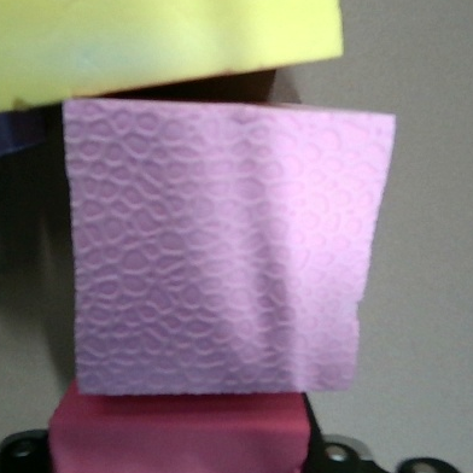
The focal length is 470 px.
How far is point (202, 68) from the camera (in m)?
0.082
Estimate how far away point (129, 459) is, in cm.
11.1
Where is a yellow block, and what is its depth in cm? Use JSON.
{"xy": [64, 23], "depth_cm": 7.8}
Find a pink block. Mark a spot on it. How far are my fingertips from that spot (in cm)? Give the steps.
Where the fingertips would meet: pixel (192, 422), depth ≈ 16.4 cm
Pink block: pixel (187, 462), depth ≈ 11.1 cm
Forward = object depth - fingertip depth = 11.1 - 16.4 = -5.3 cm
Right of the fingertips ≈ 0.2 cm
Down from the fingertips ≈ -1.0 cm
Total distance = sqrt(forward^2 + right^2 + down^2) = sqrt((-5.3)^2 + 0.2^2 + (-1.0)^2) = 5.4 cm
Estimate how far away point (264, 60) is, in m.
0.082
